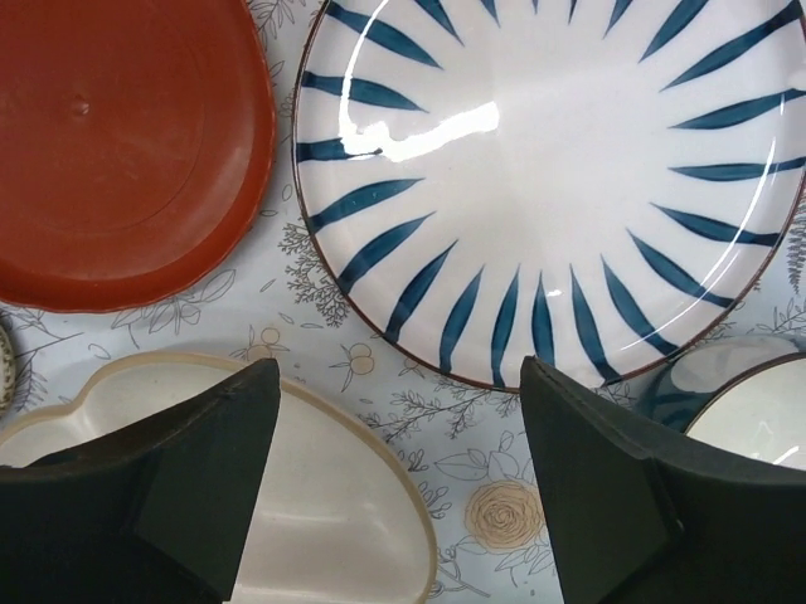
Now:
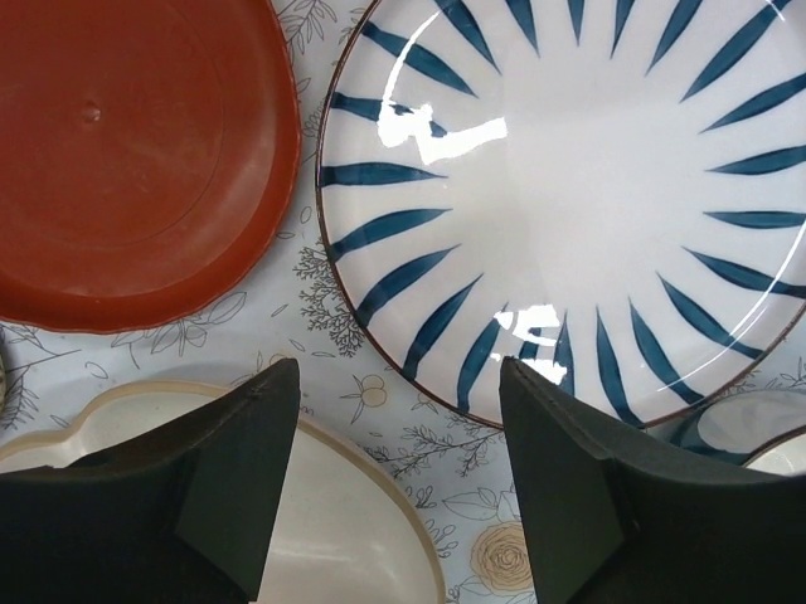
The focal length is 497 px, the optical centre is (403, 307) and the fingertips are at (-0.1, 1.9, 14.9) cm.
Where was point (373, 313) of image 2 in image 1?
[354, 282]
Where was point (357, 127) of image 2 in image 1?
[328, 104]
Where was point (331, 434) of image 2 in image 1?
[324, 401]
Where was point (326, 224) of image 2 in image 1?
[305, 198]
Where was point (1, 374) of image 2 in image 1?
[11, 358]
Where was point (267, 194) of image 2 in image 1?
[249, 175]
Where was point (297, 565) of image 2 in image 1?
[296, 527]
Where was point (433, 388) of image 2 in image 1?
[418, 352]
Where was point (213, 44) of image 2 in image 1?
[190, 35]
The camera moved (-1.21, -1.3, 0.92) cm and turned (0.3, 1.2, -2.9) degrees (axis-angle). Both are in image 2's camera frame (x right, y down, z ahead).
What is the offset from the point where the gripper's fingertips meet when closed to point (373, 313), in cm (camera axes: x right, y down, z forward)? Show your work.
Match in image 1: (354, 282)
Lens distortion: small
Without the rotation = (354, 282) rotated by (-0.3, -1.2, 2.9) degrees = (345, 282)
Parallax in y = 282 − 313 = -31 px
Pixels from centre = 282 − 307 = -25 px
Depth = (focal length × move down − pixels from centre × move ahead) / parallax = (497 × (-1.3) − (-25) × 0.92) / (-31) = (-646.1 − (-23)) / (-31) = -623.1 / (-31) = 20.1 cm
Right of the camera = (x − centre x) × depth / focal length = (373 − 403) × 20.1 / 497 = -1.2 cm
Down from the camera = (y − centre y) × depth / focal length = (313 − 307) × 20.1 / 497 = 0.2 cm
From the fingertips = (right, down, depth) − fingertips = (-1.2, 0.2, 20.1) − (-0.1, 1.9, 14.9) = (-1.1, -1.7, 5.2) cm
Would closing now pinch that exact spot? no
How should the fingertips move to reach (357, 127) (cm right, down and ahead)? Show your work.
Match in image 1: (328, 104)
Lens distortion: small
Without the rotation = (328, 104) rotated by (-0.3, -1.2, 2.9) degrees = (328, 103)
Parallax in x = 328 − 357 = -29 px
Pixels from centre = 328 − 403 = -75 px
Depth = (focal length × move right − pixels from centre × move ahead) / parallax = (497 × (-1.21) − (-75) × 0.92) / (-29) = (-601.37 − (-69)) / (-29) = -532.37 / (-29) = 18.4 cm
Right of the camera = (x − centre x) × depth / focal length = (357 − 403) × 18.4 / 497 = -1.7 cm
Down from the camera = (y − centre y) × depth / focal length = (127 − 307) × 18.4 / 497 = -6.7 cm
From the fingertips = (right, down, depth) − fingertips = (-1.7, -6.7, 18.4) − (-0.1, 1.9, 14.9) = (-1.6, -8.6, 3.5) cm
Would closing now pinch that exact spot? no
